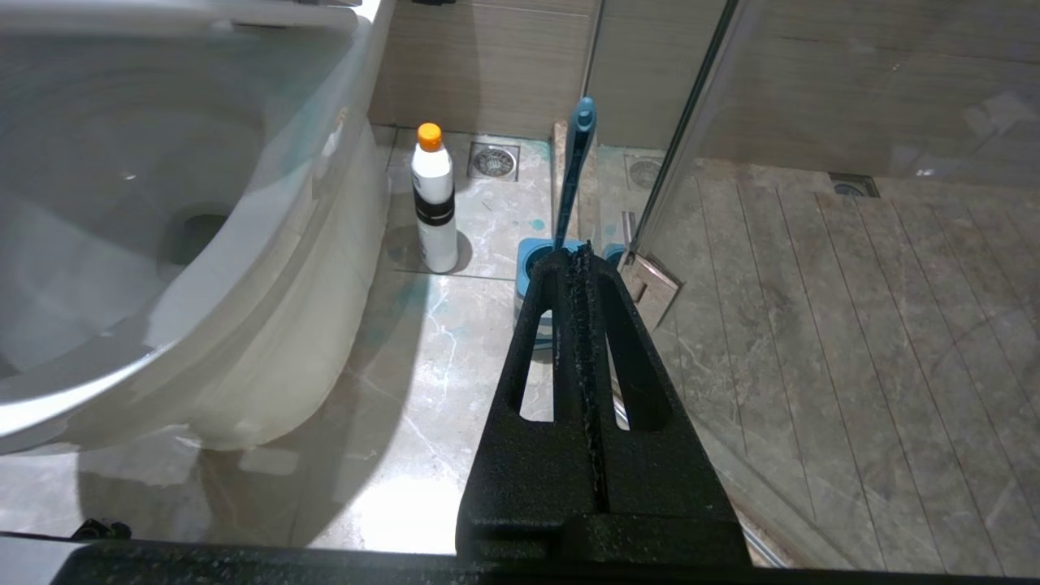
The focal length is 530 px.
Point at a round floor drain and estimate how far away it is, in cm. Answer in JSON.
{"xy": [492, 161], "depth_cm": 106.7}
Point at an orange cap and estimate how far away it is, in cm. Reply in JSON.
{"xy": [427, 132], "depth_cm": 70.1}
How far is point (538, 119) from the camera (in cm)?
107.1
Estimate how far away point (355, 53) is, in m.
0.564
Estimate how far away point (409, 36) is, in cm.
92.7
